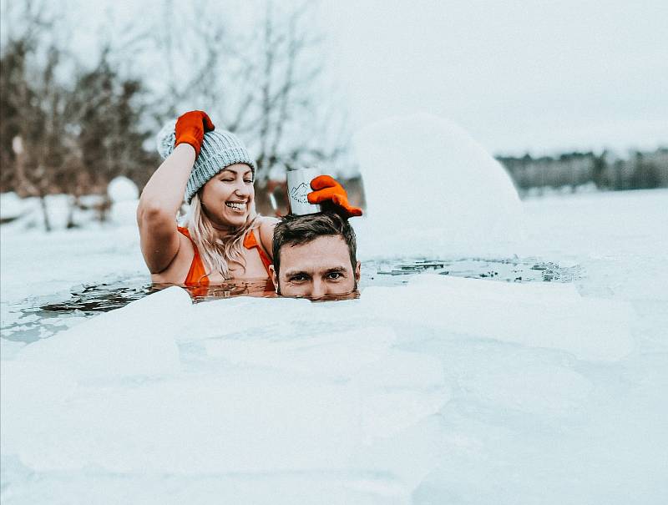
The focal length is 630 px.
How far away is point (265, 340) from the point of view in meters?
1.43

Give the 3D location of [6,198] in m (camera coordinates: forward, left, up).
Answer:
(11.70, 6.10, 1.01)

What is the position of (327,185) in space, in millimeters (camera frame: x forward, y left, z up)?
(2475, 25, 263)

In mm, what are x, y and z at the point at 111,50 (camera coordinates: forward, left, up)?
(13945, 4935, 4481)

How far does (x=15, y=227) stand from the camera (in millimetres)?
9766

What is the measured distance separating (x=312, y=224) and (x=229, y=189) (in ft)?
2.69

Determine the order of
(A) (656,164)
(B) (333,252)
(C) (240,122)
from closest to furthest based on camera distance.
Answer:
(B) (333,252)
(C) (240,122)
(A) (656,164)

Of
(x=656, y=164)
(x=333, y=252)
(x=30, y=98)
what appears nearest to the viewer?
(x=333, y=252)

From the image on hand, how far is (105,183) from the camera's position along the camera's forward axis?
1305 cm

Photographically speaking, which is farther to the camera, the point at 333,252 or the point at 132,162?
the point at 132,162

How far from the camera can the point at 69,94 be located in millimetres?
14156

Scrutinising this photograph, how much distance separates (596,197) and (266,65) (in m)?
10.5

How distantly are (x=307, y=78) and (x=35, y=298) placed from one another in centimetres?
970

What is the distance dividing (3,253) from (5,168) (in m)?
8.19

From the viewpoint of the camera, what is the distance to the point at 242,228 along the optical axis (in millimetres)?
3020

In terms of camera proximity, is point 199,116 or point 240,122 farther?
point 240,122

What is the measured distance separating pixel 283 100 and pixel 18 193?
5.37 meters

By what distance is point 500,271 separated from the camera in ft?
10.1

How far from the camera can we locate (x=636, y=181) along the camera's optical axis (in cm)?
1830

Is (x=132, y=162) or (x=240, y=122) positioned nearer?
(x=240, y=122)

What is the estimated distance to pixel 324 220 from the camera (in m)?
2.27

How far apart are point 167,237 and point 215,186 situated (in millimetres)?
423

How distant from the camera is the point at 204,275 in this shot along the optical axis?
112 inches
